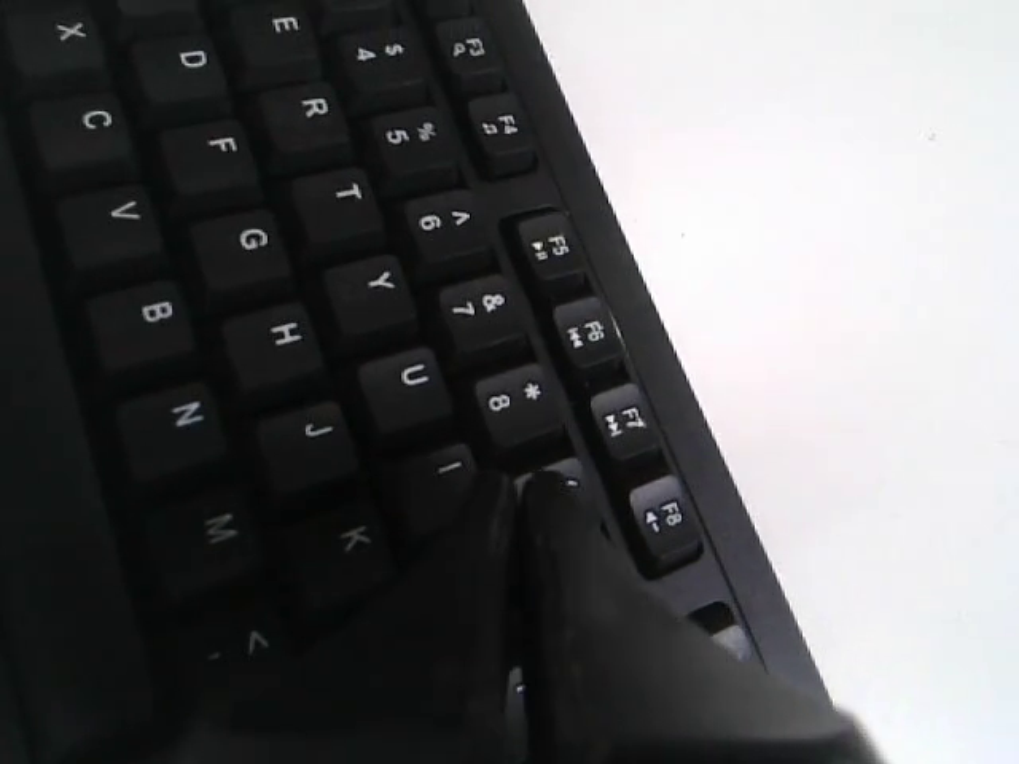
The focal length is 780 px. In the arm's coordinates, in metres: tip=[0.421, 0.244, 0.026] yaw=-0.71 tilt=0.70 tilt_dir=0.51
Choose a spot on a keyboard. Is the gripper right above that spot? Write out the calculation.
Keyboard: at (320, 279)
Going straight down, the gripper lands at: (486, 570)
Offset right in the image ~ -0.032 m
Offset up in the image ~ 0.051 m
Image right, in the arm's axes = (cos(yaw), sin(yaw)) = (cos(-0.71), sin(-0.71)) = (0.758, -0.652)
Image up, in the arm's axes = (-sin(yaw), cos(yaw)) = (0.652, 0.758)
Move = offset right * image right + offset up * image up = -0.032 * (0.758, -0.652) + 0.051 * (0.652, 0.758) = (0.009, 0.060) m
Goal = tip + move = (0.421, 0.244) + (0.009, 0.060) = (0.430, 0.304) m
Distance to move = sqrt(0.009**2 + 0.060**2) = 0.061 m
Lined up (within 0.02 m)? 0.061 >= 0.02, so no
